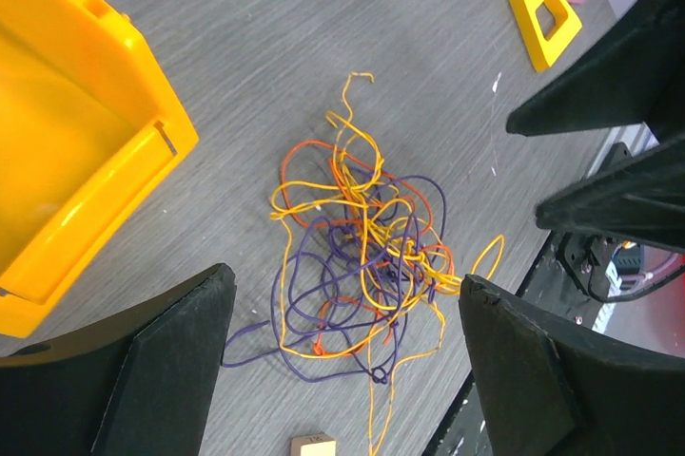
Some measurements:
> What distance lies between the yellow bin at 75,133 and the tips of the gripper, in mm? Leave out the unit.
167
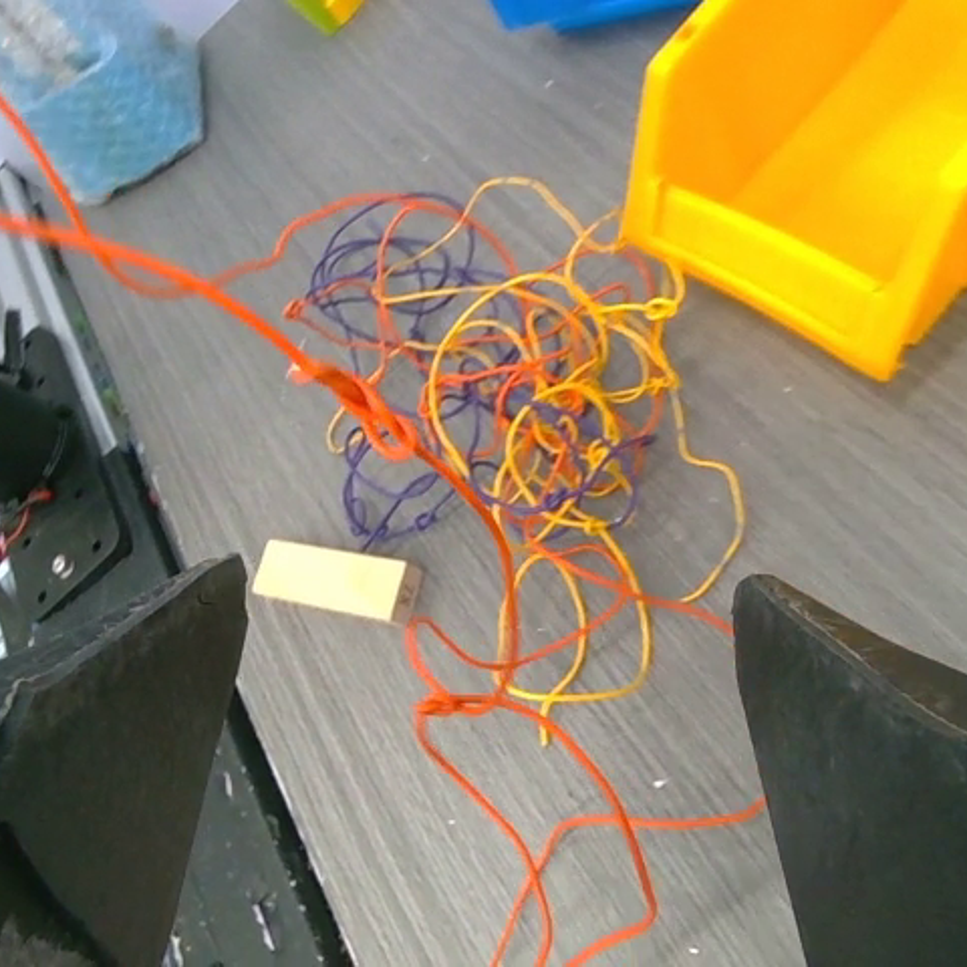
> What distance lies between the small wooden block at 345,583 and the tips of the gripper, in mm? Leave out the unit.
217
